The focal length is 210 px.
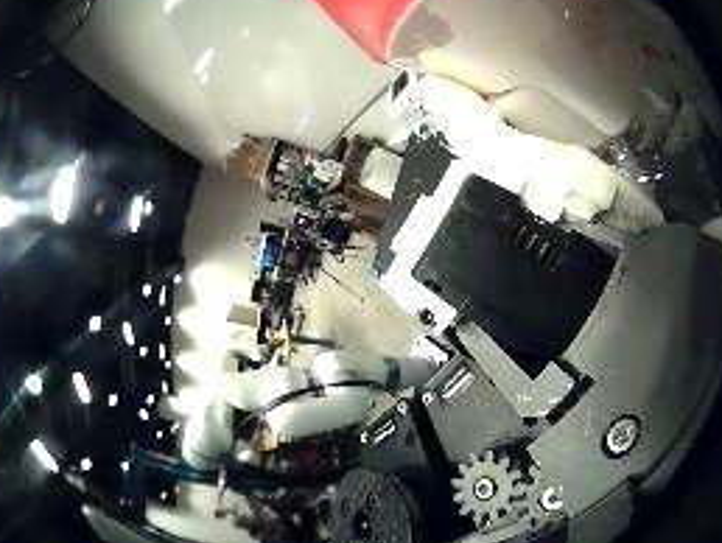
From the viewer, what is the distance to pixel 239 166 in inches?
77.19

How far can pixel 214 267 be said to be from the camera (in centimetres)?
529.8

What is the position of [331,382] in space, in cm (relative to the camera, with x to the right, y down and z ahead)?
(-5.8, 22.5, 40.6)

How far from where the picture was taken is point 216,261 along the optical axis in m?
5.299

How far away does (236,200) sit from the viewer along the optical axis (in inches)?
204.85

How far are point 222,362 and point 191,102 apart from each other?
610.6cm

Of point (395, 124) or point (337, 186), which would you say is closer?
point (395, 124)

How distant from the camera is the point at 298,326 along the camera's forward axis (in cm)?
498.8

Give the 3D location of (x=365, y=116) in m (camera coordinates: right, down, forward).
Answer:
(0.032, -1.032, 1.189)

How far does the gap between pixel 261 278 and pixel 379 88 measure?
229.02 inches

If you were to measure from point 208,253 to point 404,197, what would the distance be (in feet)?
20.688

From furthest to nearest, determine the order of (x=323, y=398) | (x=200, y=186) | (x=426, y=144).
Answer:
(x=200, y=186) → (x=426, y=144) → (x=323, y=398)

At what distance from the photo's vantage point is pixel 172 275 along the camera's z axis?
15.107 ft

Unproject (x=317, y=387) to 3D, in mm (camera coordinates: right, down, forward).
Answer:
(-78, 215, 364)

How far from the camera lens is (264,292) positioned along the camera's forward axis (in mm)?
5834

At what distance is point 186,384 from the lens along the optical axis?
518.7 centimetres

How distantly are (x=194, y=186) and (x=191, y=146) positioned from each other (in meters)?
2.107

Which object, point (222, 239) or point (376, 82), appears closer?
point (376, 82)

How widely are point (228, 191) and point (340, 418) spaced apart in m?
6.509

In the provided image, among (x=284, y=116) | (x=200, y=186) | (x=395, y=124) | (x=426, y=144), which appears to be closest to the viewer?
(x=426, y=144)

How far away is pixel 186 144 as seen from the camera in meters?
2.996

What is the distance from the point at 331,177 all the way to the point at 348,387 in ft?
5.045

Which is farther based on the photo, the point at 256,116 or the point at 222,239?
the point at 222,239
